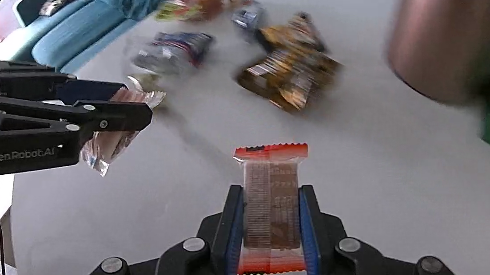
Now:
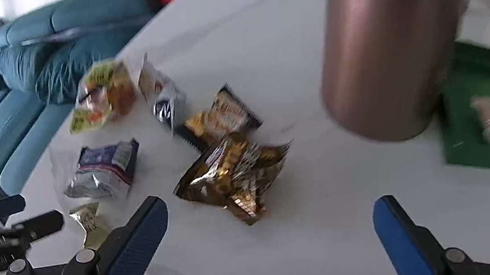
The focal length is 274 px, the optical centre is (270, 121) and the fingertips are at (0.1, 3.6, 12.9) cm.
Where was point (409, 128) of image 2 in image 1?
[455, 95]
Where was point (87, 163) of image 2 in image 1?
[164, 39]
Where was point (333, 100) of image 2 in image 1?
[397, 53]
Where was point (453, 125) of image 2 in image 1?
out of view
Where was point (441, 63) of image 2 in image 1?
out of view
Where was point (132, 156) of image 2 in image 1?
[206, 46]
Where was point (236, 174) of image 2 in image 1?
[295, 71]
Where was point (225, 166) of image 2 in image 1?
[287, 62]
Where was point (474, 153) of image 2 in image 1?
out of view
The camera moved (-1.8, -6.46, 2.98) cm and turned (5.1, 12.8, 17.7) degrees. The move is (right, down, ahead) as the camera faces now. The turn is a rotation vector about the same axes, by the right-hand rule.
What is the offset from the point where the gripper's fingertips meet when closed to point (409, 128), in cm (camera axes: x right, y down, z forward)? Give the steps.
In image 1: (455, 95)
Lens distortion: too large to triangulate
Depth ≈ 25.9 cm
Right of the camera ≈ 14.5 cm
Down from the camera ≈ 0.7 cm
From the fingertips = (right, down, depth) − fingertips = (14.5, 0.7, 25.9) − (0.1, 3.6, 12.9) = (14.4, -2.9, 13.0) cm
Between the fingers? no
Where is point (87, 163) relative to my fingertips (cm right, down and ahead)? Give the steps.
In image 1: (164, 39)
Lens distortion: too large to triangulate
Depth ≈ 24.3 cm
Right of the camera ≈ -19.6 cm
Down from the camera ≈ 4.4 cm
From the fingertips = (right, down, depth) − fingertips = (-19.6, 4.4, 24.3) − (0.1, 3.6, 12.9) = (-19.7, 0.8, 11.4) cm
Between the fingers? no
